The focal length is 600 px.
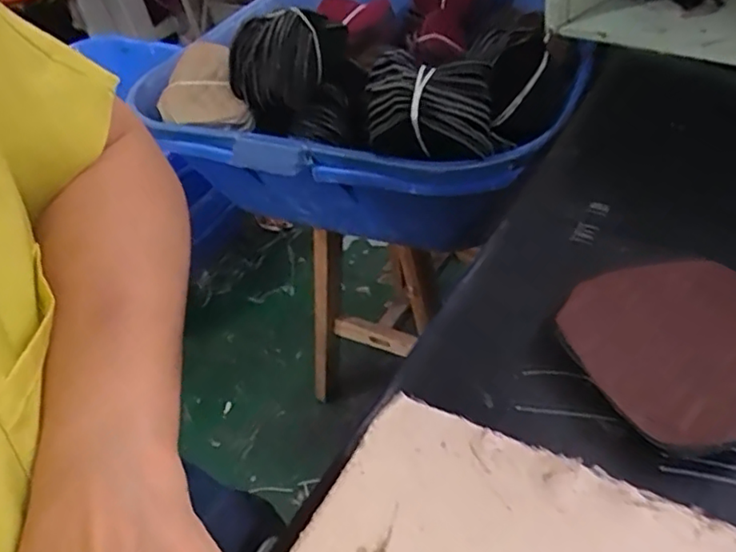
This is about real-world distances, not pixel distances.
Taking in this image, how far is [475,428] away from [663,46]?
464 millimetres

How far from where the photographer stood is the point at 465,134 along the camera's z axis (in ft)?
1.621

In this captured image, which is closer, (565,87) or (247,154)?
(247,154)

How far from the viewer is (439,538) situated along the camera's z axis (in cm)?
21.8

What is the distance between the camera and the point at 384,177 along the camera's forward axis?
1.774 ft

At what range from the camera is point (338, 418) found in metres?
1.210

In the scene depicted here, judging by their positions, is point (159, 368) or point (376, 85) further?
point (376, 85)

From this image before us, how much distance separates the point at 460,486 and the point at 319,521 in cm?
5.5

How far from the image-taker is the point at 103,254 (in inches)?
10.86

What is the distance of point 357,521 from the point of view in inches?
8.88

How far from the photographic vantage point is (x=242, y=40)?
0.597m

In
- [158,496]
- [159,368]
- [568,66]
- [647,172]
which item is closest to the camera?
[158,496]

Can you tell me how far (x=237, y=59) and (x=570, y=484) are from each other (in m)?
0.518

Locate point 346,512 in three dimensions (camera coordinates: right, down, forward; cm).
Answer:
(-0.8, 9.0, 22.9)

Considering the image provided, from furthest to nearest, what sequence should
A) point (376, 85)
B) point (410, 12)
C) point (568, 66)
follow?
point (410, 12)
point (568, 66)
point (376, 85)

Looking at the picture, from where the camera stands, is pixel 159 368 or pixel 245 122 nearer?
pixel 159 368

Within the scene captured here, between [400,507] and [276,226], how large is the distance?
1510mm

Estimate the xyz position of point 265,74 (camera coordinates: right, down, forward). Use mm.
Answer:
(-102, -200, 592)

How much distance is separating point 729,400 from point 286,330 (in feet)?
3.951

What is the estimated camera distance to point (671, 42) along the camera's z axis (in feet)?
1.780

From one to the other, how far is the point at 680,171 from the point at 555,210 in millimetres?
184

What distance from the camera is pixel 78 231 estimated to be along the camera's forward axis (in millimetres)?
281

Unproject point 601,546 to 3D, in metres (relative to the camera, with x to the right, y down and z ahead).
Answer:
(0.081, 0.094, 0.207)
